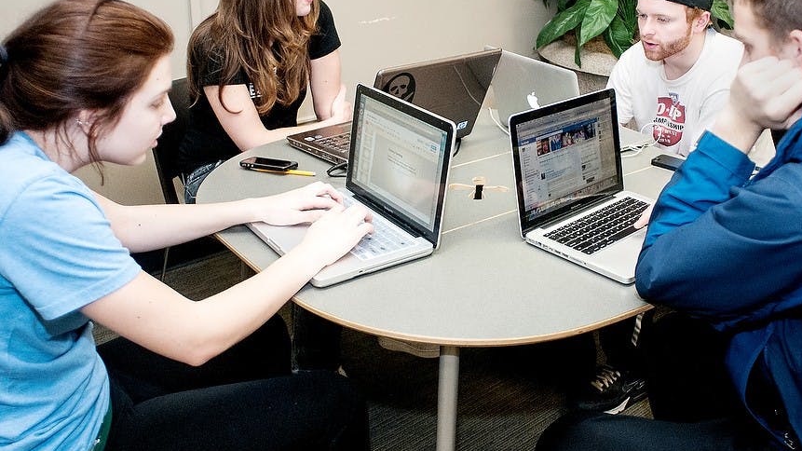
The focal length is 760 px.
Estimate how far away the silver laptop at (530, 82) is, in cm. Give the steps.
Edges: (491, 88), (579, 88)
Physical size ~ 25.5 cm
Apparent size = 579 - 491 = 88 px
Depth = focal length * physical size / apparent size = 760 * 25.5 / 88 = 220.2 cm
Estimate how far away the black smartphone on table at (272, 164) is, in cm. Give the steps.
Edges: (240, 162), (297, 167)
Physical size ~ 15.6 cm
Apparent size = sqrt((297 - 240)**2 + (167 - 162)**2) = 57 px
Depth = focal length * physical size / apparent size = 760 * 15.6 / 57 = 208.0 cm
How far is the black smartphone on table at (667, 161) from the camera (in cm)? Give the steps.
Edges: (652, 159), (681, 165)
Physical size ~ 8.2 cm
Apparent size = sqrt((681 - 652)**2 + (165 - 159)**2) = 30 px
Depth = focal length * physical size / apparent size = 760 * 8.2 / 30 = 207.7 cm
